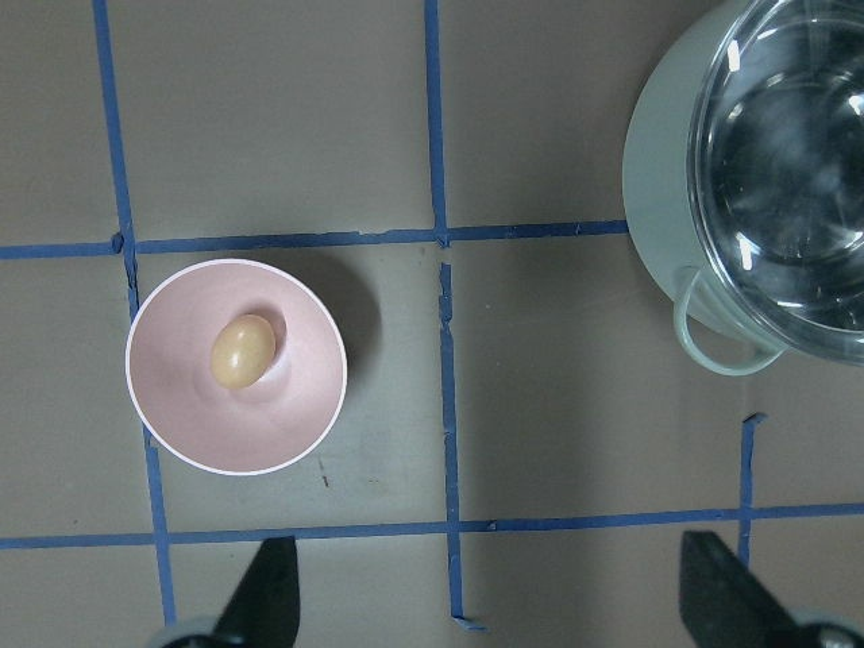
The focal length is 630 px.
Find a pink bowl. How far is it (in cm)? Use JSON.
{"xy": [253, 431], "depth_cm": 46.9}
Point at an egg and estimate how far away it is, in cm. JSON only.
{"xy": [245, 347], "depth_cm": 44.8}
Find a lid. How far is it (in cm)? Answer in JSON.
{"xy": [775, 165], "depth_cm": 42.6}
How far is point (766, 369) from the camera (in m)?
0.493
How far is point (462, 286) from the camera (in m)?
0.482
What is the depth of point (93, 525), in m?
0.511
